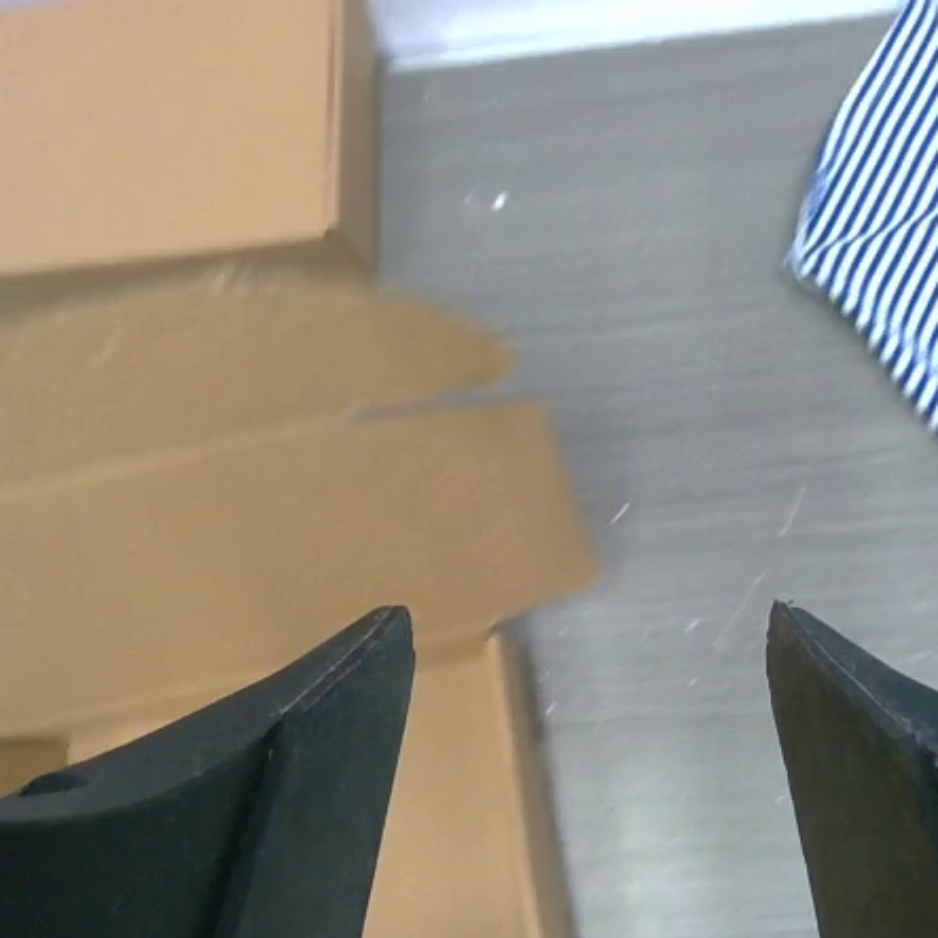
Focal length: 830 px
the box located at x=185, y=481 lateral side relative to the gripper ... left
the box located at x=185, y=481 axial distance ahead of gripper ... 7.8cm
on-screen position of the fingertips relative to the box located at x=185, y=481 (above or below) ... below
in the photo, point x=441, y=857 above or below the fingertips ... below
